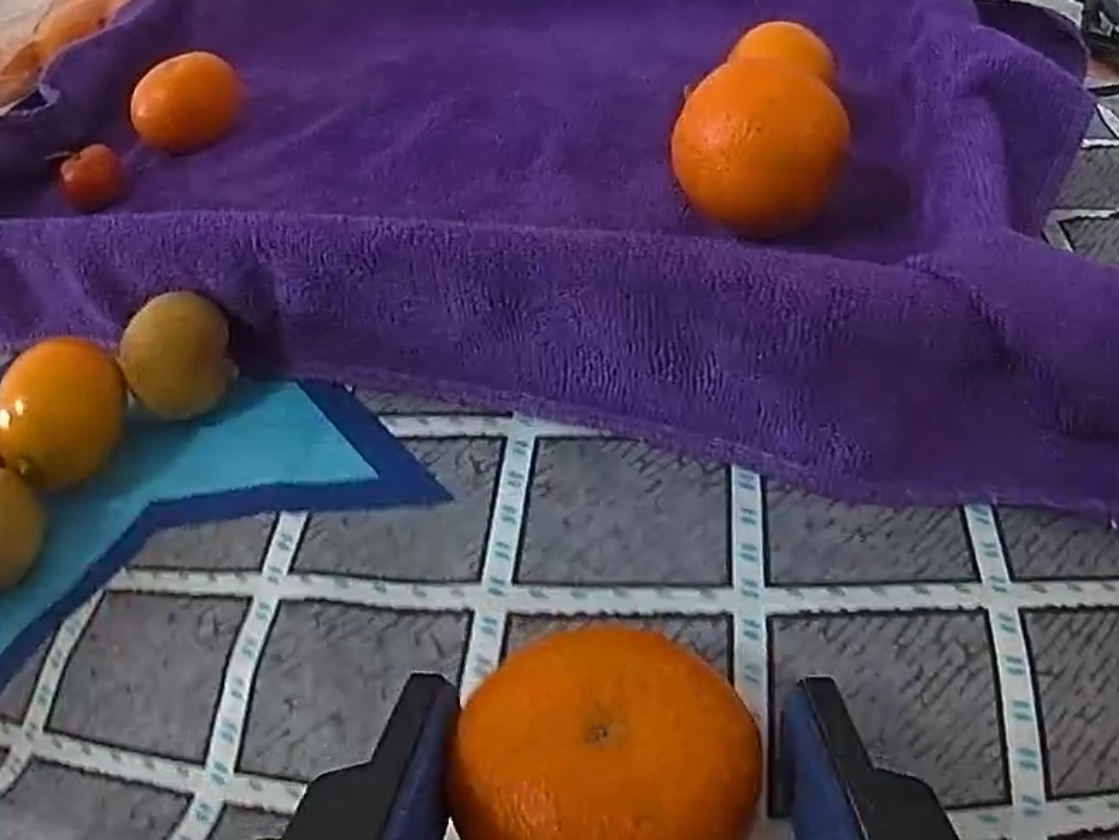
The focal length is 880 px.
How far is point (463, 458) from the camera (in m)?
0.166
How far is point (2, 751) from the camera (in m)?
0.125
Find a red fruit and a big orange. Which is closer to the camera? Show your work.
Red fruit: at (90, 175), depth ≈ 23.2 cm
Big orange: at (601, 775), depth ≈ 9.5 cm
Comparison: 9.5 < 23.2
Answer: big orange
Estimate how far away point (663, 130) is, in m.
0.233
